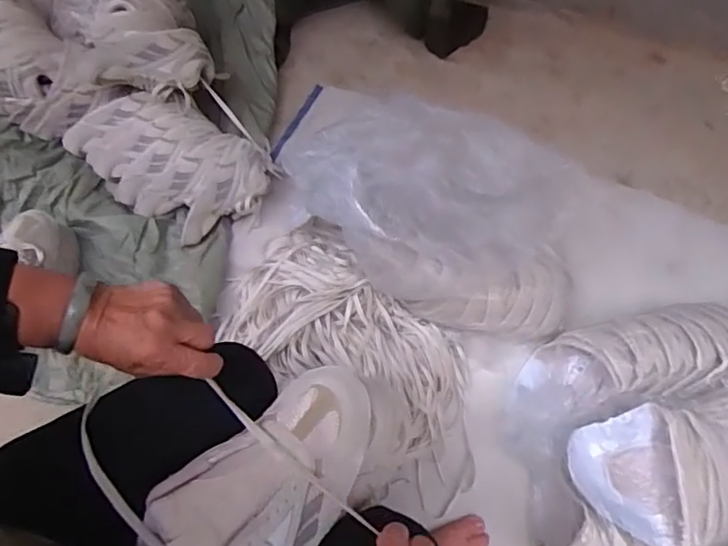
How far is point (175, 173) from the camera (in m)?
0.959
